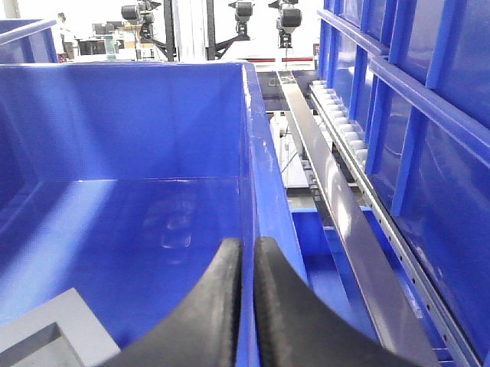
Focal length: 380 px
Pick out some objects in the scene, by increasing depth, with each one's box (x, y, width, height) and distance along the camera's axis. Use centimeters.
1. blue plastic bin: [390, 0, 100, 128]; 36.1 cm
2. blue plastic bin: [366, 58, 124, 301]; 39.1 cm
3. blue plastic bin: [0, 63, 305, 302]; 54.8 cm
4. blue plastic bin: [0, 19, 57, 44]; 55.7 cm
5. blue plastic bin: [318, 0, 78, 138]; 65.9 cm

